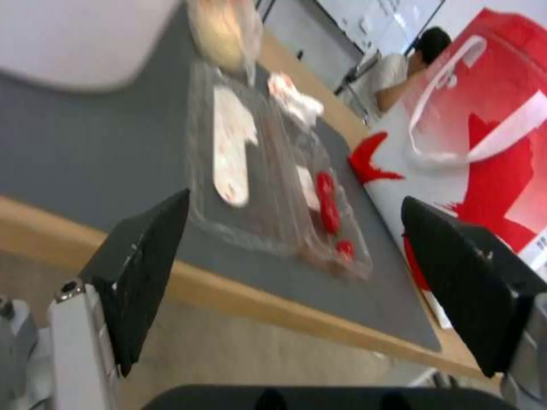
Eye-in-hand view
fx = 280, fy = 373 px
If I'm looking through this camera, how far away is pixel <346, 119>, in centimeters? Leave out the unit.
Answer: 78.8
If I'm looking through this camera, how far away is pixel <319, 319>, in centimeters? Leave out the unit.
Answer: 24.7
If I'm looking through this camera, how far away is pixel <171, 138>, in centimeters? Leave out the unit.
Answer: 24.1
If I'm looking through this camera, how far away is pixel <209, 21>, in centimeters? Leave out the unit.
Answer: 33.3
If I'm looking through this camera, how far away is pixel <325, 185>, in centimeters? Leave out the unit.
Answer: 33.5
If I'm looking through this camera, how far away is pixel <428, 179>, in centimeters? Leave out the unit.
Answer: 39.4
